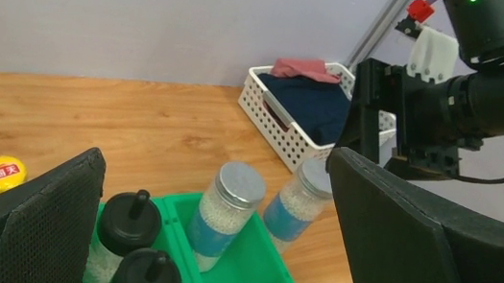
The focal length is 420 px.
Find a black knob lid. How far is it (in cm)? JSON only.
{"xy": [131, 216], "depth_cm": 40.7}
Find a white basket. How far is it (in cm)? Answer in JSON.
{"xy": [294, 147], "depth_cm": 71.5}
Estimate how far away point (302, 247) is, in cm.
61.8
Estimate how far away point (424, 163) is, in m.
0.379
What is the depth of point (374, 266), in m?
0.111
